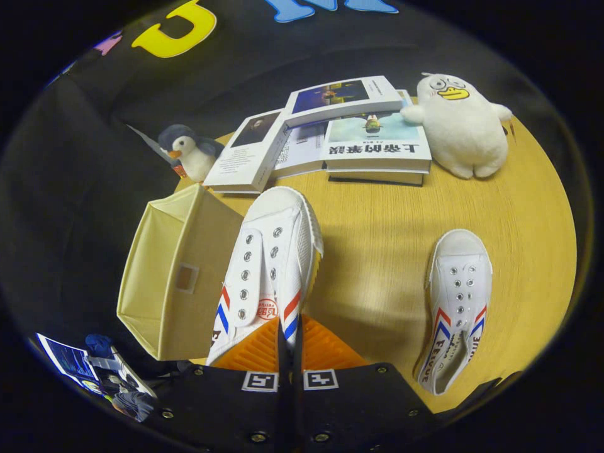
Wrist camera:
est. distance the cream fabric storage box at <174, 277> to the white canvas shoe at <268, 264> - 13 cm
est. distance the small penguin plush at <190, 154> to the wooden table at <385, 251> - 50 cm
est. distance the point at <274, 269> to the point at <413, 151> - 26 cm
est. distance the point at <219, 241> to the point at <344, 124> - 31 cm
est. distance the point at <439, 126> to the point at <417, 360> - 37 cm
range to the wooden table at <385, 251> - 28 cm
